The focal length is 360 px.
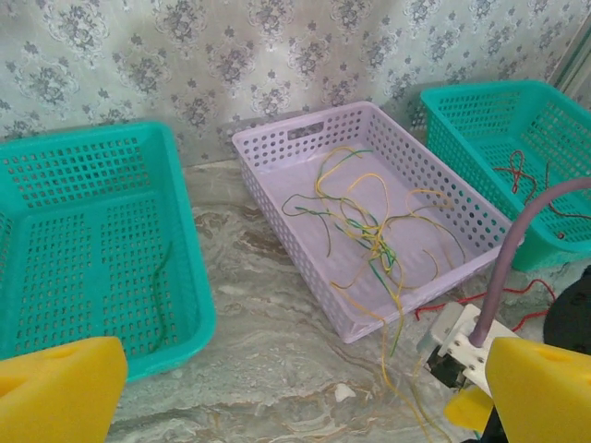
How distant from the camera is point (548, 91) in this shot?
63.3 cm

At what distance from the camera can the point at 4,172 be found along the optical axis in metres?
0.467

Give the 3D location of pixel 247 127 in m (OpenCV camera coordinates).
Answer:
(-0.085, -0.153, 0.589)

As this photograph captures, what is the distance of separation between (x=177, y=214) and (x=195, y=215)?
123mm

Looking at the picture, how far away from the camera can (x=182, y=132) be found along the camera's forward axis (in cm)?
55.7

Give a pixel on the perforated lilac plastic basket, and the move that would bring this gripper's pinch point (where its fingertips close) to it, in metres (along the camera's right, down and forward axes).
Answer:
(304, 130), offset (0.006, -0.183, 0.493)

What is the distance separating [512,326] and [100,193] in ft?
1.934

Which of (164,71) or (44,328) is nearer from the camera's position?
(44,328)

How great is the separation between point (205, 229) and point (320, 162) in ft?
0.755

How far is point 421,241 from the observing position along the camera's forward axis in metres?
0.522

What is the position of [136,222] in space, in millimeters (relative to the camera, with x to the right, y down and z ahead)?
(-234, 1, 515)

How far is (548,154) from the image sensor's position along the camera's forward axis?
64.2 centimetres

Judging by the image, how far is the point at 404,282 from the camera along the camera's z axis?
47.4 cm

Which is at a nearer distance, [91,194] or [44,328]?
[44,328]

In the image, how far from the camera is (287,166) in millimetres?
613

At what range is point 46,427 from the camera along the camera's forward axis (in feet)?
0.222

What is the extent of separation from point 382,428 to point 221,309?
8.67 inches

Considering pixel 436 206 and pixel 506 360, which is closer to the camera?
pixel 506 360
